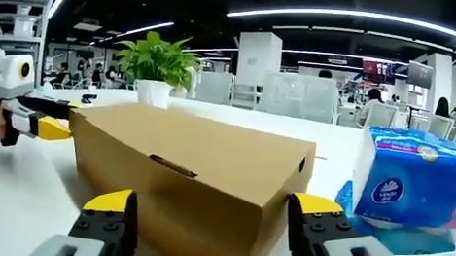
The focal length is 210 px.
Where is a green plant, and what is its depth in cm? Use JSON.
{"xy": [152, 57], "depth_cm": 79.7}
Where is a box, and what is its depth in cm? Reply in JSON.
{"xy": [212, 182], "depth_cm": 10.3}
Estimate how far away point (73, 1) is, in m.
3.569
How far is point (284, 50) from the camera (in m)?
5.442
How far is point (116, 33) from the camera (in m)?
5.085
